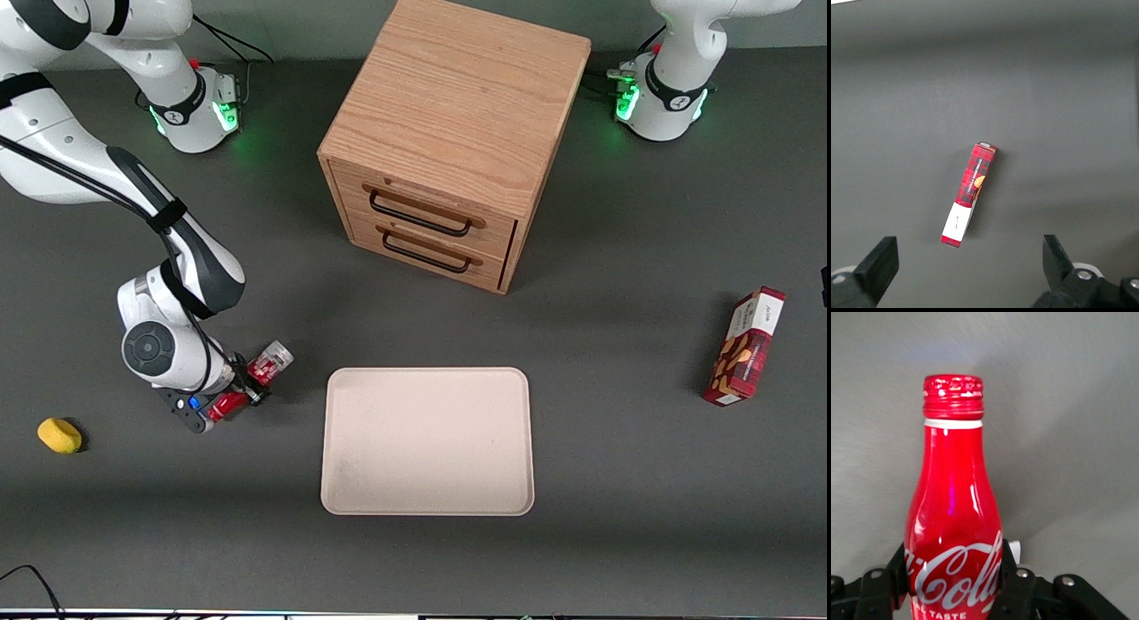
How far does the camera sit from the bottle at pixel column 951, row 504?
4.2 inches

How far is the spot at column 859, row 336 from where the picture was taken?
5.4 inches

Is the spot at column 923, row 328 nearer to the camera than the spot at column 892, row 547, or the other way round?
the spot at column 923, row 328

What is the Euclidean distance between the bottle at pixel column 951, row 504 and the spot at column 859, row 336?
4.4 inches

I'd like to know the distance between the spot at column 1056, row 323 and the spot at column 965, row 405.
3.4 inches

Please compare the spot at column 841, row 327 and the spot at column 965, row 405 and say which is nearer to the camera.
the spot at column 965, row 405

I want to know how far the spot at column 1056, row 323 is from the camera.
5.7 inches

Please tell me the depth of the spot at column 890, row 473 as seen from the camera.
6.2 inches

